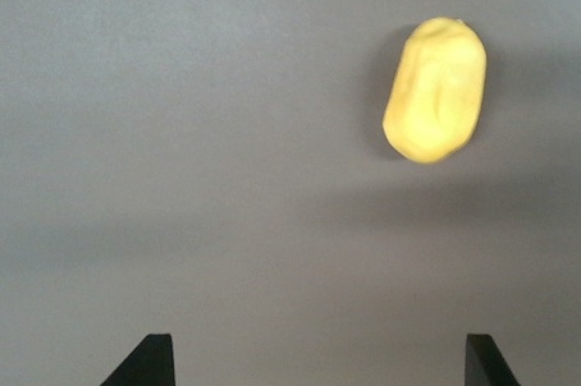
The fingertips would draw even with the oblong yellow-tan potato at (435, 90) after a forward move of 14.9 cm.
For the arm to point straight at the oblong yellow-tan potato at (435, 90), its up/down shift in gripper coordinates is 10.4 cm up.
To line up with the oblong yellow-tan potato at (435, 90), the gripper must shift right.
